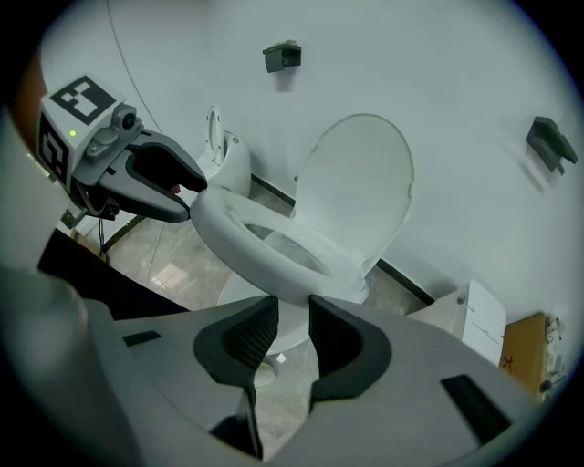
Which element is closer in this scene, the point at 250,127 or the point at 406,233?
the point at 406,233

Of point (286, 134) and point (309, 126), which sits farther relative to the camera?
point (286, 134)

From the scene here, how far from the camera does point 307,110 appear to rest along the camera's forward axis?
0.594 meters

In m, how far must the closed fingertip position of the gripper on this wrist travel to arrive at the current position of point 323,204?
0.391

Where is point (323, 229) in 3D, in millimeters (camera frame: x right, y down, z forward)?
(109, -3, 500)

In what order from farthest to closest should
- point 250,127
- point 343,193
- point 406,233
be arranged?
point 250,127
point 406,233
point 343,193

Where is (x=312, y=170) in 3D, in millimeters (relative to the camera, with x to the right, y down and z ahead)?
(61, -195, 425)

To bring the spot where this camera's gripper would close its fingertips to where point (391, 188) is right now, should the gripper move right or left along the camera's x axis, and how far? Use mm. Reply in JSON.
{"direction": "right", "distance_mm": 247}

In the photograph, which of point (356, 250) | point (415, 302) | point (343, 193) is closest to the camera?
point (343, 193)

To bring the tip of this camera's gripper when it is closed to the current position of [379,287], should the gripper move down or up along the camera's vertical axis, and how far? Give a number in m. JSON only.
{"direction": "down", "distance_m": 0.323}

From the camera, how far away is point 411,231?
575 millimetres

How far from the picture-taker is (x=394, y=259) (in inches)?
29.14

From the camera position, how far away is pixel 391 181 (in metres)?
0.287

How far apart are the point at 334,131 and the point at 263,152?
918mm

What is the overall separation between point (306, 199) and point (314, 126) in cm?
47.0

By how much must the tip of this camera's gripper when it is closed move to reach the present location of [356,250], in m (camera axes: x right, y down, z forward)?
(0.217, 0.014, 0.333)

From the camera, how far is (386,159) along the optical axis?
272 millimetres

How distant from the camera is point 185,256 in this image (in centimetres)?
90.6

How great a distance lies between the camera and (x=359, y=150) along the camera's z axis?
307 mm

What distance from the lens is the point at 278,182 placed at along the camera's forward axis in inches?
46.00

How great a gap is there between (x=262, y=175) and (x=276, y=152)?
0.372 metres

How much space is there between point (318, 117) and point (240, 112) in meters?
0.819

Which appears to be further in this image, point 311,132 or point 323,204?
point 311,132

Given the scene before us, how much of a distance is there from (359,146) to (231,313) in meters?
0.403

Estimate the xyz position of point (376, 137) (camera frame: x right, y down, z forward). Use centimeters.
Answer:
(19.6, -22.1, 26.3)

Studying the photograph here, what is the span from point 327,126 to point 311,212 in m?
0.473

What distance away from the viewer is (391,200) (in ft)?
1.003
